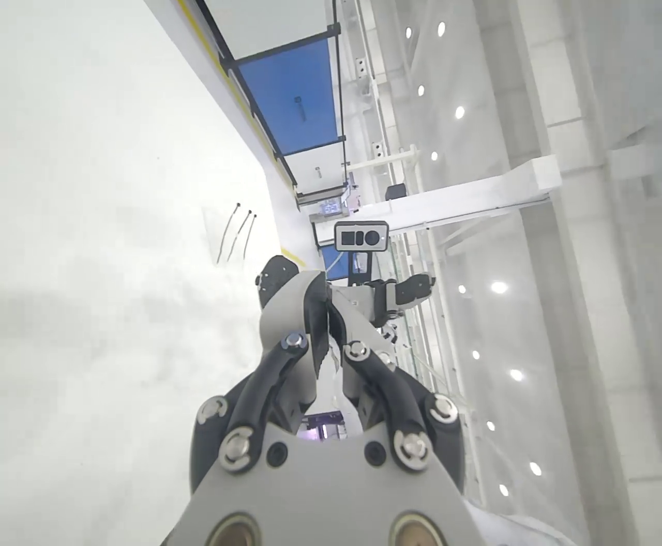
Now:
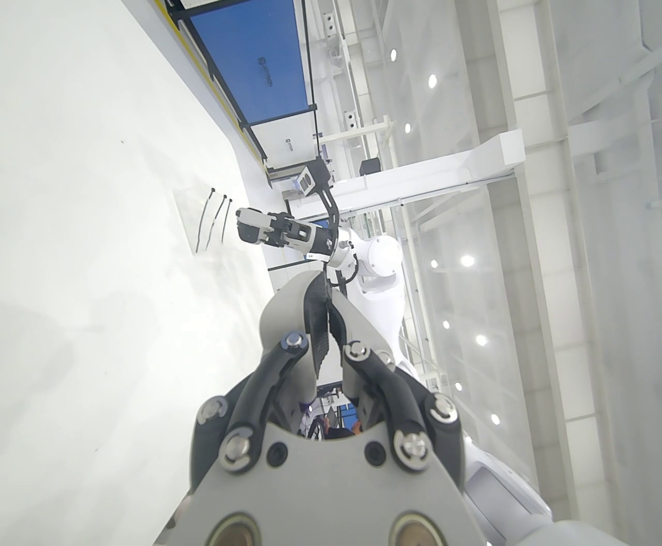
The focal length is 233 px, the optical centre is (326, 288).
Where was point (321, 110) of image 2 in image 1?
[350, 141]
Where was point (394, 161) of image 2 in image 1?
[420, 186]
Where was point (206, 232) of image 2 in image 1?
[228, 245]
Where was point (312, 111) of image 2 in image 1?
[341, 142]
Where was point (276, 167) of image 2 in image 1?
[305, 192]
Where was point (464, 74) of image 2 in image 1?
[493, 104]
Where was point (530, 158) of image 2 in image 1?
[567, 183]
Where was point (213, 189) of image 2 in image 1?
[238, 204]
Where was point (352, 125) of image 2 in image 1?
[379, 154]
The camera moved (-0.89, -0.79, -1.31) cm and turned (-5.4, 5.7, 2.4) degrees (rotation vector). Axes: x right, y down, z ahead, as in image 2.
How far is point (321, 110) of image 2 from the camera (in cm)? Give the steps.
Match in image 1: (350, 141)
Lens distortion: small
Corrected for the turn = (350, 141) rotated by (5.4, -5.7, -2.4) degrees = (321, 109)
Shift in y = 109 − 110 = -1 px, too small to triangulate
Depth ≈ 383.5 cm
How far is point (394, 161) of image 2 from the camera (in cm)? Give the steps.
Match in image 1: (420, 186)
Lens distortion: small
Corrected for the turn = (420, 186) rotated by (5.4, -5.7, -2.4) degrees = (393, 159)
Shift in y = 159 − 161 = -2 px, too small to triangulate
Depth ≈ 434.2 cm
